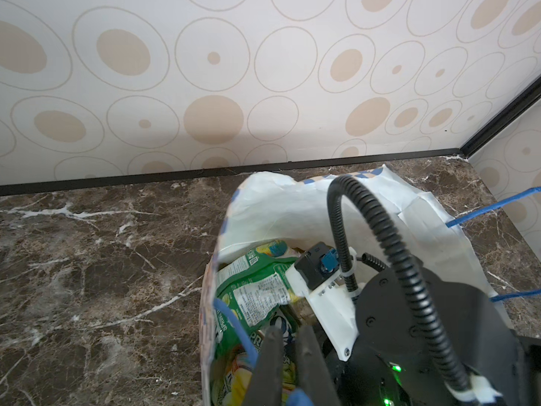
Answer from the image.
[request] Find out if the spot at (376, 159) is farther than 100 centimeters from the camera
True or false?
[reply] False
[request] What is the depth value of the spot at (206, 145)?
[reply] Roughly 50.1 centimeters
[request] distance from the spot at (379, 69) to the spot at (147, 128)?
[reply] Roughly 42.3 centimeters
[request] I'm checking: the spot at (379, 69) further than 70 centimeters from the camera? True or false?
[reply] False
[request] From this vantage point, how far off is the spot at (126, 398)?
[reply] Roughly 33.5 centimeters
[request] what is distance of the spot at (147, 128) to the camera
[reply] Roughly 43.6 centimeters
[request] what depth is the spot at (437, 0) at
[reply] Roughly 35.7 centimeters
